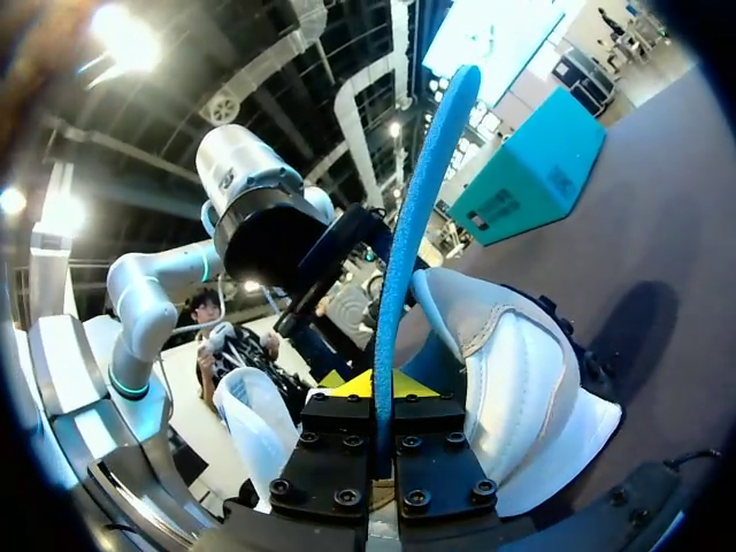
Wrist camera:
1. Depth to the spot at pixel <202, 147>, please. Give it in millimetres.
211 mm
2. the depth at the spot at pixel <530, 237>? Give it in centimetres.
35.7 cm
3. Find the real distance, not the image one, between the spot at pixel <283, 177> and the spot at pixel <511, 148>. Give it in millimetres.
295 mm
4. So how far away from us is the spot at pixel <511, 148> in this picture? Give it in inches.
10.5 in
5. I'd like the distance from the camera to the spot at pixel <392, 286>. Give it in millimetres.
76 mm
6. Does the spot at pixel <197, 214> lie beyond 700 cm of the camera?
No
